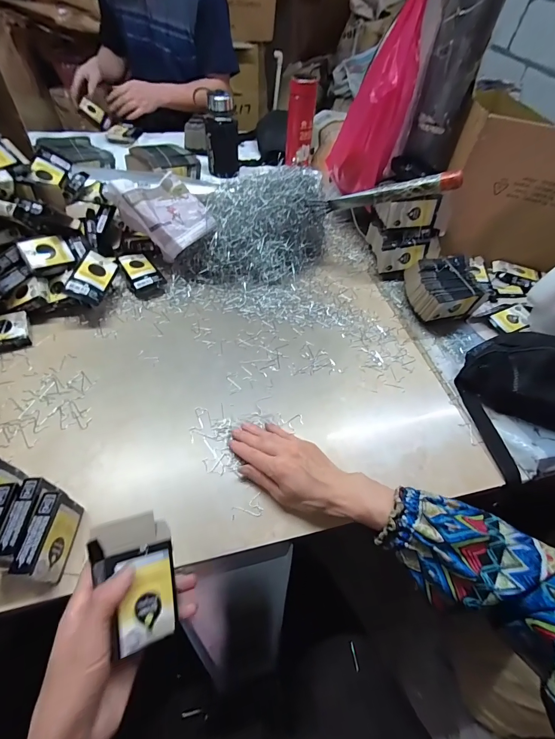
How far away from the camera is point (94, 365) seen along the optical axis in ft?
1.63

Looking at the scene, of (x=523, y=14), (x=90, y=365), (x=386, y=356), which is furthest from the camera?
(x=523, y=14)

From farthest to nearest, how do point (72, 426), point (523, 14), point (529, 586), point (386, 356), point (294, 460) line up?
point (523, 14) > point (386, 356) > point (72, 426) > point (294, 460) > point (529, 586)

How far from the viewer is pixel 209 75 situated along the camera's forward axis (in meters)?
1.06

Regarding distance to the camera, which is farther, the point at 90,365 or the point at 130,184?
the point at 130,184

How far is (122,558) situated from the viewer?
0.922ft

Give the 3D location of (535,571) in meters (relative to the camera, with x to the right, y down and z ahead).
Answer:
(0.216, 0.170, 0.280)

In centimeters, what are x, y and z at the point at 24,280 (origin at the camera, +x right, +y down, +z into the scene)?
(-39.4, -13.8, 52.1)

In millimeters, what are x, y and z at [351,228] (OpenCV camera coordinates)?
(176, -333, 792)

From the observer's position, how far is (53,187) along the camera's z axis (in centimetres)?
58.1

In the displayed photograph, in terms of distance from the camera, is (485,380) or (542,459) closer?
(542,459)

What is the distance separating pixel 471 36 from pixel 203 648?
93.0 cm

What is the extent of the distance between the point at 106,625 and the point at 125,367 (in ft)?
1.09

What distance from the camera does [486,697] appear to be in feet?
2.64

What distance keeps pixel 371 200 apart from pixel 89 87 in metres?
1.01

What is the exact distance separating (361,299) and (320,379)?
21.7 cm

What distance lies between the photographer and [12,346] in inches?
19.65

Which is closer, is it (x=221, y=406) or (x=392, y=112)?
(x=221, y=406)

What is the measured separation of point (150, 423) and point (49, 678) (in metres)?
0.26

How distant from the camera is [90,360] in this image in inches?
19.77

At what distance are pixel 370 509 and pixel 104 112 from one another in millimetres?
1354

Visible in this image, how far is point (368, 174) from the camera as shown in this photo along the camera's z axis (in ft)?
2.13

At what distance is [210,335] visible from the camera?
1.818 ft
